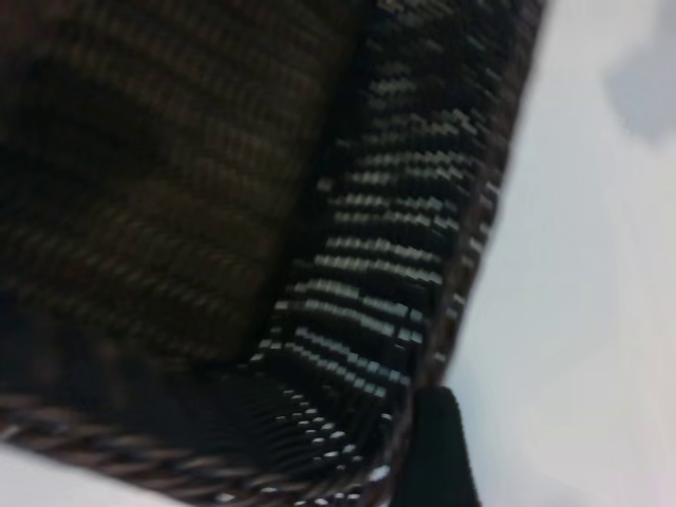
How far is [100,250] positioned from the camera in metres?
0.188

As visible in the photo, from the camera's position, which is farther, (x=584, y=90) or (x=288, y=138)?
(x=584, y=90)

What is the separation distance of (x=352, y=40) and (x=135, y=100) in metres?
0.087

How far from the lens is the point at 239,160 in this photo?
207mm

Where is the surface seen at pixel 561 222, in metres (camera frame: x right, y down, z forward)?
(0.115, -0.009, 0.291)

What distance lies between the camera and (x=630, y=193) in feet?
1.021

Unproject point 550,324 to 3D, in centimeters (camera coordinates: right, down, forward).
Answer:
(10.8, 4.5, 28.7)

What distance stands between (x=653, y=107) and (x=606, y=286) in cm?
10.9

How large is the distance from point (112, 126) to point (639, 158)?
278mm

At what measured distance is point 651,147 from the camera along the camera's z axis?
12.54 inches

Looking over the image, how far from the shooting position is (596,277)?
0.301 m

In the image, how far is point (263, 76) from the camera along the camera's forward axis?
21.0 cm

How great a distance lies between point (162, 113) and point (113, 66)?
0.070 feet

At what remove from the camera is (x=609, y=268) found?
12.00 inches

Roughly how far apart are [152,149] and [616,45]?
25.9cm

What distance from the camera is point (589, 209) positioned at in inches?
11.77

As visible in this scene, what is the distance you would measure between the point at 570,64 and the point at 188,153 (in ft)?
0.692

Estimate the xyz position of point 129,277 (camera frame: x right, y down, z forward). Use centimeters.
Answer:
(-7.5, 1.3, 19.1)

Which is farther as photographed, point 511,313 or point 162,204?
point 511,313

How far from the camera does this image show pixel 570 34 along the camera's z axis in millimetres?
294
